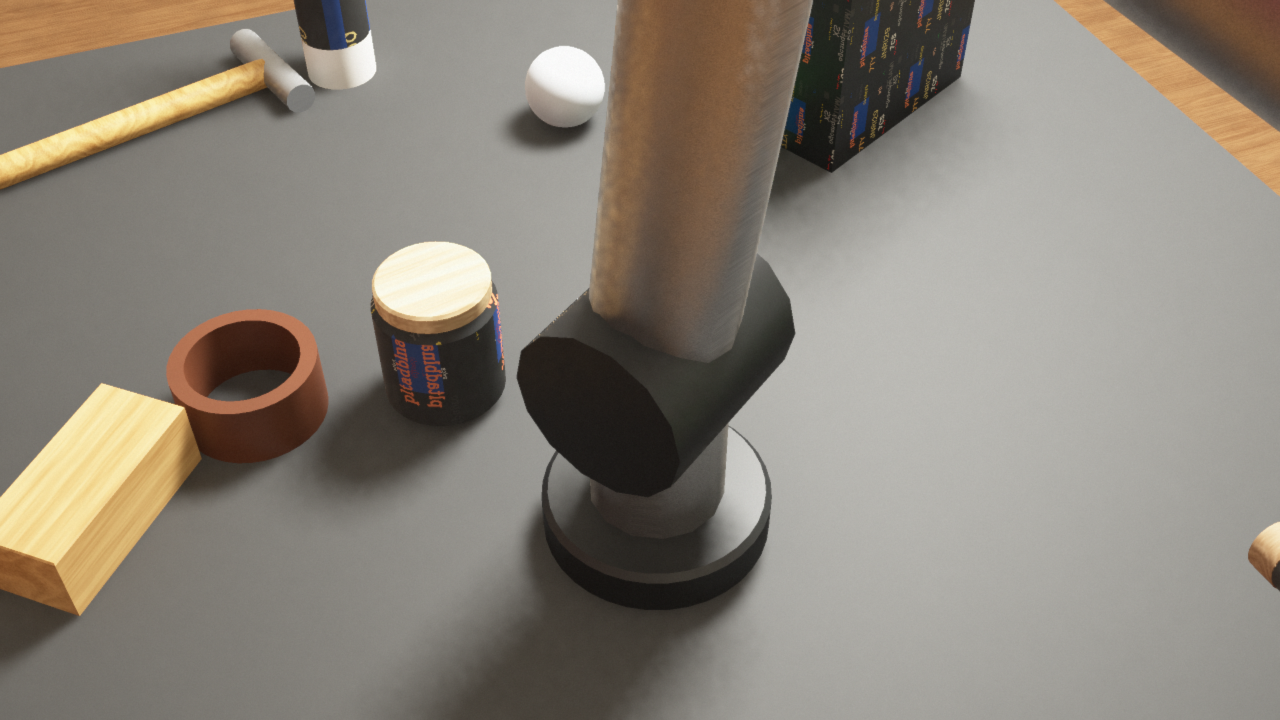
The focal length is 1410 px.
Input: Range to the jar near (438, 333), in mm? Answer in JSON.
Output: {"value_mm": 891}
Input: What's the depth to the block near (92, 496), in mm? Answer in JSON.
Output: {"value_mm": 843}
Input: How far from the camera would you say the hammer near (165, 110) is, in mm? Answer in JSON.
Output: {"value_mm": 1179}
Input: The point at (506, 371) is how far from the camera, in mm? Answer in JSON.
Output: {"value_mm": 989}
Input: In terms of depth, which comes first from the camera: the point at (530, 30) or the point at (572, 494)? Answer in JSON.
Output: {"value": "point at (572, 494)"}
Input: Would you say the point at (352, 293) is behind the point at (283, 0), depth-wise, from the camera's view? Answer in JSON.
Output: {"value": false}
